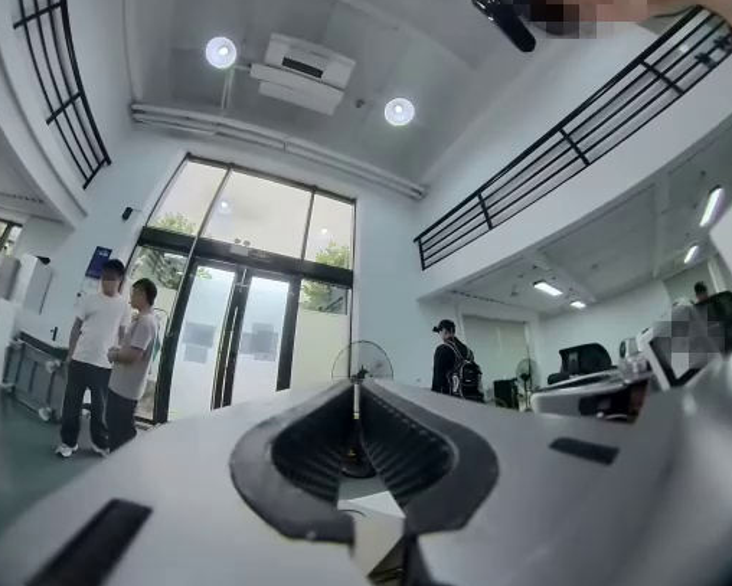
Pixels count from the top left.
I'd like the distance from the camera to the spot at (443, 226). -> 3.91 metres or so.
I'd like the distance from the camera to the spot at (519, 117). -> 2.49 metres or so.
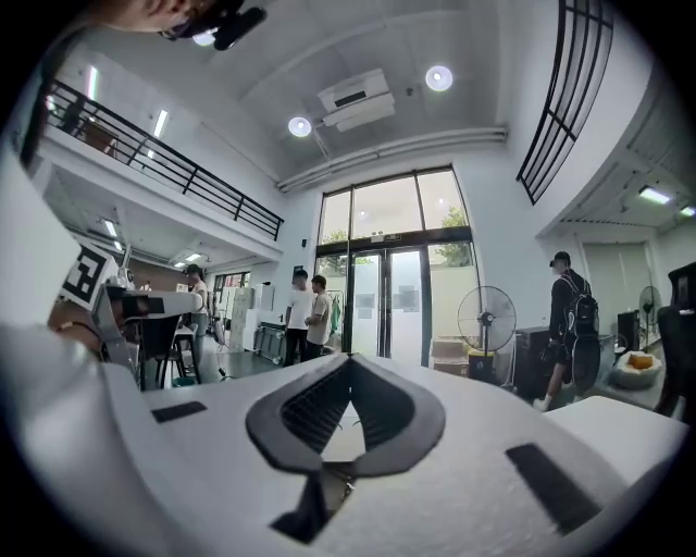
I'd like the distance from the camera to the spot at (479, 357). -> 1.82 metres or so.
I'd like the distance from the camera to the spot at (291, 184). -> 4.61 metres or so.
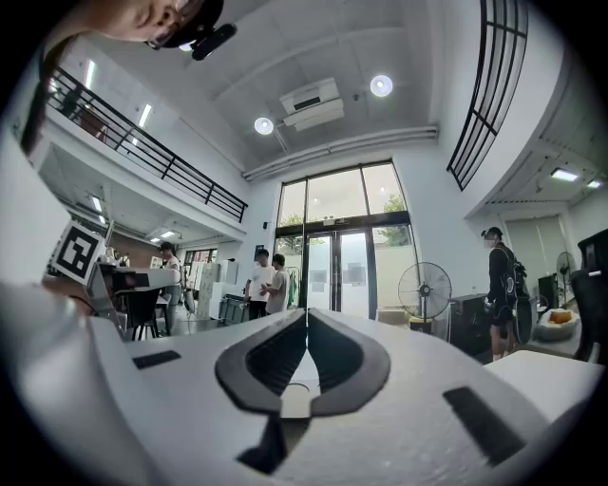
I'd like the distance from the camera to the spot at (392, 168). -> 3.44 metres or so.
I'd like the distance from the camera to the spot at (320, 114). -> 3.10 metres or so.
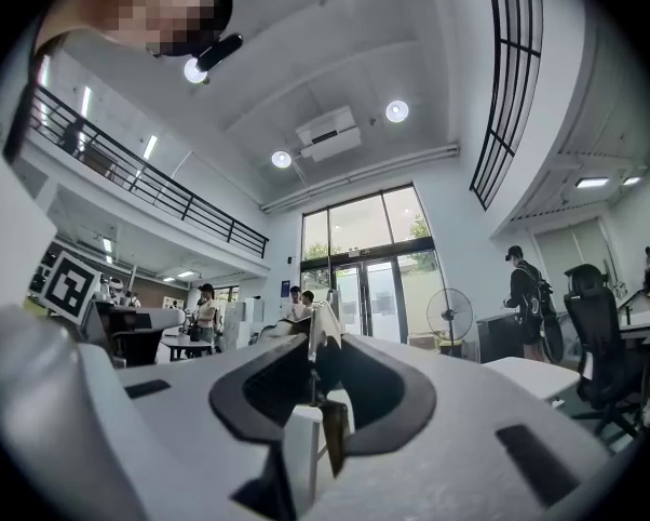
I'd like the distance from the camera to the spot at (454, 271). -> 2.88 metres or so.
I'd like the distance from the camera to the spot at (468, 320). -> 2.18 metres or so.
